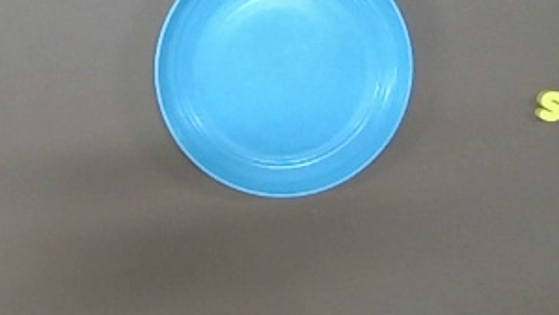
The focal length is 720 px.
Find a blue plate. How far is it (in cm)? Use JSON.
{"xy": [286, 43], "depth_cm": 56.9}
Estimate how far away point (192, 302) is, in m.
0.605
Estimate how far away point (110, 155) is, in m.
0.588
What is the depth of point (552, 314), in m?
0.604
